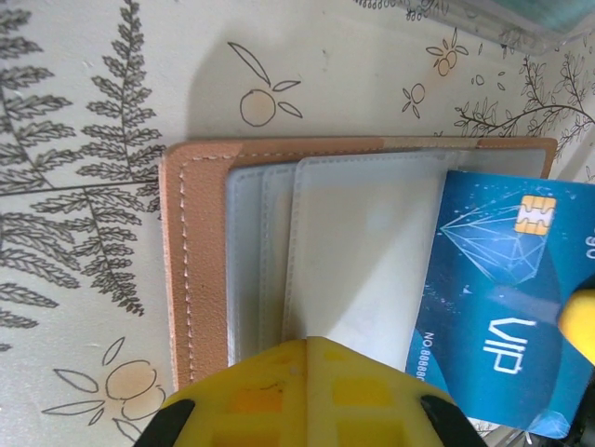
Depth-wise, which is further back, the point at (26,386) or the point at (539,314)?
point at (539,314)

Distance of the point at (125,218) from the lens (mm)? Digits only.
70

How far is the point at (59,420) from me, looking through this camera (mm)? Digits only.
75

Which has the lower depth value, the point at (14,265) or the point at (550,27)?
point at (14,265)

